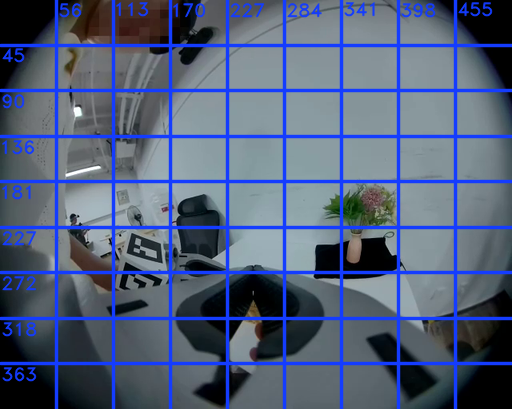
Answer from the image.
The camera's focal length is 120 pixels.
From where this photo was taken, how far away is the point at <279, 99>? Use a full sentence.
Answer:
The camera sees the point at <279, 99> at a depth of 19.5 inches.
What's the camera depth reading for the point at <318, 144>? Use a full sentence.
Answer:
In this image, the depth of the point at <318, 144> is roughly 18.6 inches.
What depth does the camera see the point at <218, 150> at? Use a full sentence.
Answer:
The point at <218, 150> has a depth from the camera of 31.8 inches.
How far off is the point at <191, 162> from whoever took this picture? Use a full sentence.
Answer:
Seen from the camera, the point at <191, 162> lies at a depth of 40.9 inches.
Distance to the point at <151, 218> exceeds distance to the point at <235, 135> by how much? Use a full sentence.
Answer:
The distance from the camera to the point at <151, 218> exceeds that to the point at <235, 135> by 82.3 inches.
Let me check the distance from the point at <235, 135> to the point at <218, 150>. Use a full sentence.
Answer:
The distance of the point at <235, 135> from the point at <218, 150> is about 7.5 inches.
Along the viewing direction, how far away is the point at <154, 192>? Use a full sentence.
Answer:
From the lens, the point at <154, 192> is about 51.0 inches away.
